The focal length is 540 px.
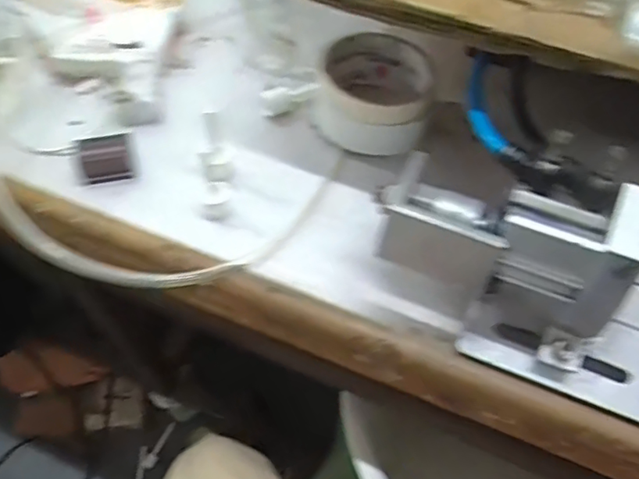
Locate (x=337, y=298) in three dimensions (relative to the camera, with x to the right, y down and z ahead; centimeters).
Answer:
(1.2, 3.9, 35.6)

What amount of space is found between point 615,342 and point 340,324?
15.9cm

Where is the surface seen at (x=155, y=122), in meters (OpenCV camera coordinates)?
(-0.127, -0.091, 0.424)

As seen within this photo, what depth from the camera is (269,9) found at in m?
0.50

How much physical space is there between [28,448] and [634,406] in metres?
1.02

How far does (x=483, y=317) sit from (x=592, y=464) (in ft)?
0.40

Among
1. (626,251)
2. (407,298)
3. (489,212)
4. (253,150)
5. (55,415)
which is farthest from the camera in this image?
(55,415)

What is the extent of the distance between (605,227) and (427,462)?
15.59 inches

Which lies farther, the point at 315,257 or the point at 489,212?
the point at 315,257

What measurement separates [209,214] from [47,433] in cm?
78.3

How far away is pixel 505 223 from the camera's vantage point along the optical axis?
276mm

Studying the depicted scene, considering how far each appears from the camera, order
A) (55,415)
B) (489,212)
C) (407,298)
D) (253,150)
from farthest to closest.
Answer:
(55,415), (253,150), (407,298), (489,212)

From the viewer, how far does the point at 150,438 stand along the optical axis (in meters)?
0.98

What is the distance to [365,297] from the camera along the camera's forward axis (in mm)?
355

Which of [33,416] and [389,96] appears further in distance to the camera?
[33,416]

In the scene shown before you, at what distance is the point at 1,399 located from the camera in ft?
3.14

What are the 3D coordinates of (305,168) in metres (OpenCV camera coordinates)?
(-0.010, -0.053, 0.408)

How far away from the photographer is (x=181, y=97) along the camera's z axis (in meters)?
0.44

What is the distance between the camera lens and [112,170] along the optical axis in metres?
0.40

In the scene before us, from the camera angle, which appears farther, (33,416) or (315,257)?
(33,416)

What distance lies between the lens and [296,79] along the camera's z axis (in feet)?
1.46

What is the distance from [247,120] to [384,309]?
187 mm

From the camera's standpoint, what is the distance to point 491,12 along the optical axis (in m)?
0.28
